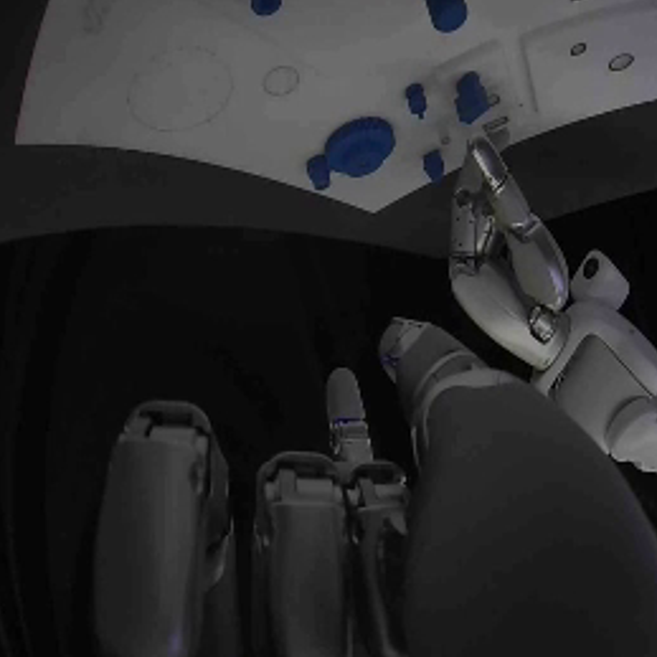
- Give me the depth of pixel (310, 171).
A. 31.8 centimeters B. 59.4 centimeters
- A. 31.8 centimeters
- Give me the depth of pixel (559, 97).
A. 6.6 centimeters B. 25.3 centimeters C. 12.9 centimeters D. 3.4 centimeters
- B. 25.3 centimeters
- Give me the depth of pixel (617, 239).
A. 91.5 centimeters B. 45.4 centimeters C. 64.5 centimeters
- A. 91.5 centimeters
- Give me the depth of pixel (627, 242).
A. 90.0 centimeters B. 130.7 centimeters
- A. 90.0 centimeters
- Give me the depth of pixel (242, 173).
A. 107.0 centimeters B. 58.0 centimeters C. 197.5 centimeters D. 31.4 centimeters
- D. 31.4 centimeters
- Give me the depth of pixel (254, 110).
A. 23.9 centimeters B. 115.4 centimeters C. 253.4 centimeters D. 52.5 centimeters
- A. 23.9 centimeters
